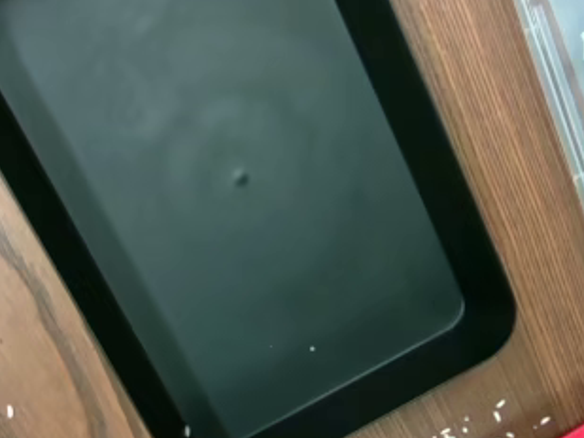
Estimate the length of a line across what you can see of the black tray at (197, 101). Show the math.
Actual size ≈ 20.7 cm
Edges: (46, 246), (406, 47)
Apparent size = sqrt((406 - 46)^2 + (246 - 47)^2) = 411 px
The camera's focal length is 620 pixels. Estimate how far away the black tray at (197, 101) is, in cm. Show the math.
Distance from the camera = focal length * actual size / apparent size = 620 * 20.7 / 411 = 31.2 cm
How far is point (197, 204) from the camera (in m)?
0.31
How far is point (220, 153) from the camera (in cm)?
30.8
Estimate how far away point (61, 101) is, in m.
0.29
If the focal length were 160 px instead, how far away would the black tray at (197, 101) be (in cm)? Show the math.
Distance from the camera = focal length * actual size / apparent size = 160 * 20.7 / 411 = 8.1 cm
